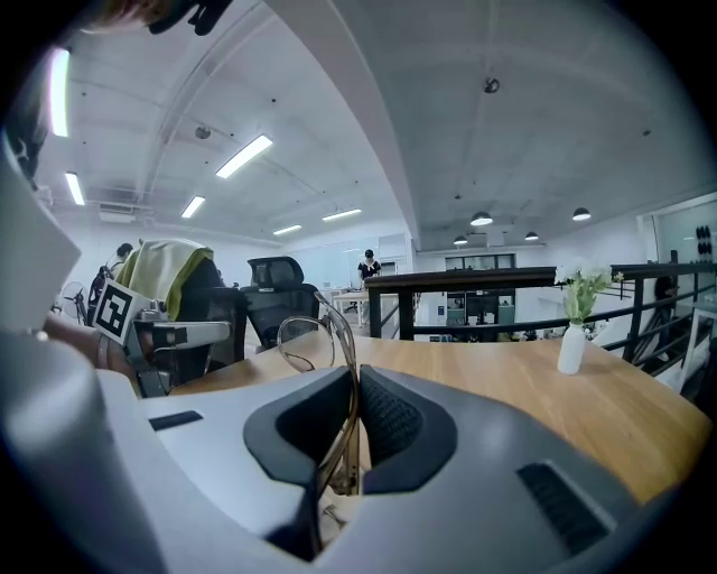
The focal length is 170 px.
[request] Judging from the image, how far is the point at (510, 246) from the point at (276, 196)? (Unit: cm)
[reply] ~797.8 centimeters
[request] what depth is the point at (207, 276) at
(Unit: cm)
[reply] ~46.4 centimeters
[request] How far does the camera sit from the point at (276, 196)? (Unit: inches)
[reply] ~173.4 inches
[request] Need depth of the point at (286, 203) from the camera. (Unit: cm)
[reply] ~486.5 centimeters
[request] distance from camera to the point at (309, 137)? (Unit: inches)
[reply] ~99.6 inches
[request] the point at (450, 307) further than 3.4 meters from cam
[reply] Yes
